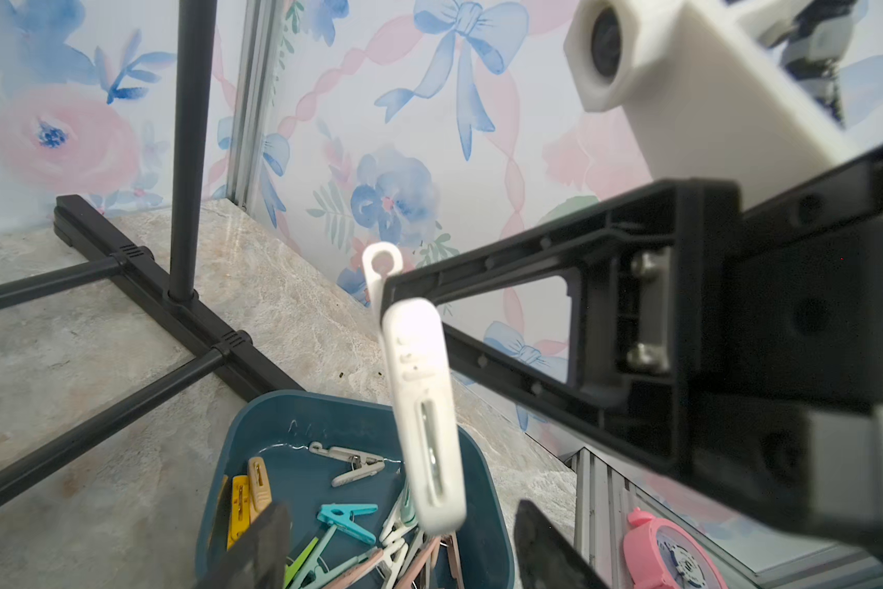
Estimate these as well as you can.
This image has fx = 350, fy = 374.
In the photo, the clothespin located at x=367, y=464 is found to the left of the gripper.
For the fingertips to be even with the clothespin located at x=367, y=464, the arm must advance 8 inches.
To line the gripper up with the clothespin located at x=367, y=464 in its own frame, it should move 2 inches left and 8 inches down.
